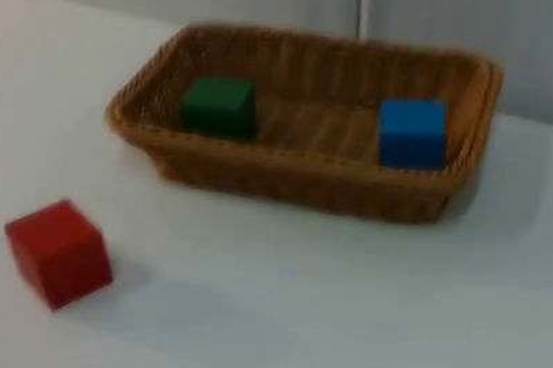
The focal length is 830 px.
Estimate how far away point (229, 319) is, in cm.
57.1
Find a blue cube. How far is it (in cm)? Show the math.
Pixel: (413, 125)
Endpoints: (380, 135), (445, 135)
Size in the image = 445 - 380 = 65 px
Actual size ~ 4.8 cm
Depth = focal length * actual size / size in the image = 830 * 4.8 / 65 = 61.3 cm
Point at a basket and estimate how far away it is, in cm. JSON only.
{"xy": [323, 87], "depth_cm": 75.7}
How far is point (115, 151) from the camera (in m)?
0.72
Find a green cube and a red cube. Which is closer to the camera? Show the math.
Green cube: at (216, 105), depth ~ 66.5 cm
Red cube: at (61, 254), depth ~ 55.6 cm
Comparison: 55.6 < 66.5
Closer: red cube
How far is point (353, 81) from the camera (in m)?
0.75
